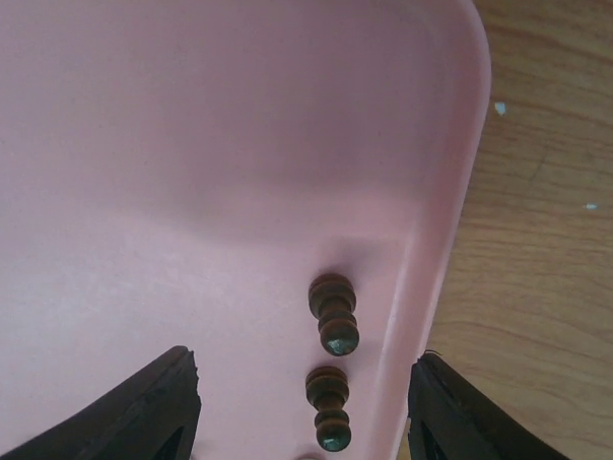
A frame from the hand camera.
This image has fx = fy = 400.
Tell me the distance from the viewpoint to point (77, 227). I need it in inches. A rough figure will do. Point (77, 227) sits about 5 inches away.
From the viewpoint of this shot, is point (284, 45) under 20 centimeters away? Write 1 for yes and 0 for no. 1
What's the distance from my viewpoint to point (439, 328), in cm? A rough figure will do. About 14 centimeters from the camera.
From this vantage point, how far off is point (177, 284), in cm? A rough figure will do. Point (177, 284) sits about 13 centimeters away.
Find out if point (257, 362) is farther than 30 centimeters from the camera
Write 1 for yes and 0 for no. 0
